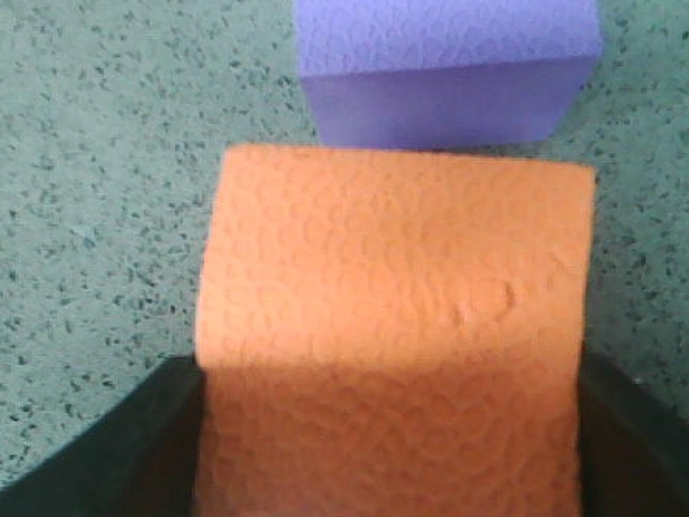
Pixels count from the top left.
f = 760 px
**Is the camera more than 300 millimetres away from pixel (229, 194)? Format: JSON**
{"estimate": false}

**Determine the distance from the orange cube seen at (397, 359) to pixel (565, 75). In mm, please. Format: JSON**
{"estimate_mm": 80}

**nearer the camera? the orange cube seen at (397, 359) or the purple cube seen at (435, 10)
Format: JSON**
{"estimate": "orange cube"}

**Which of the two, pixel (167, 384) or pixel (565, 75), is further from the camera? Format: JSON**
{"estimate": "pixel (565, 75)"}

**Determine whether pixel (519, 316) or pixel (147, 198) is closer to the camera. Format: JSON**
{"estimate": "pixel (519, 316)"}

**How far does the camera sit from pixel (42, 172)? In mm, please. Format: JSON**
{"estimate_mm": 213}

